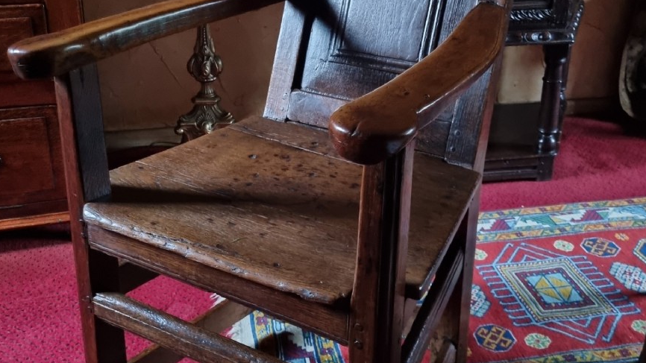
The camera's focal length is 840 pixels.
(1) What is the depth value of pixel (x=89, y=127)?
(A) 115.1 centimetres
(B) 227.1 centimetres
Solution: A
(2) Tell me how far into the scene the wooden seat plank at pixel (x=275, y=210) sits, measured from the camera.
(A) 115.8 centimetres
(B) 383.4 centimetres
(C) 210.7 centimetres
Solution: A
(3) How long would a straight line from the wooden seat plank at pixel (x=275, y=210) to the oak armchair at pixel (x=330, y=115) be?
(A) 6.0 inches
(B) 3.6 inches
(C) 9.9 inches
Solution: A
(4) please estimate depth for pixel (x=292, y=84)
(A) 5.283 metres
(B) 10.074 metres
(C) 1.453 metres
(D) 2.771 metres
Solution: C
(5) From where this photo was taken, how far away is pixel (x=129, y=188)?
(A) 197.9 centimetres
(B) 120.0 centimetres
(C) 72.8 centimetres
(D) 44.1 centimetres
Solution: B
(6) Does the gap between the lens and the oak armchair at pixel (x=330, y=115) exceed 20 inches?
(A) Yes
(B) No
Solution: A
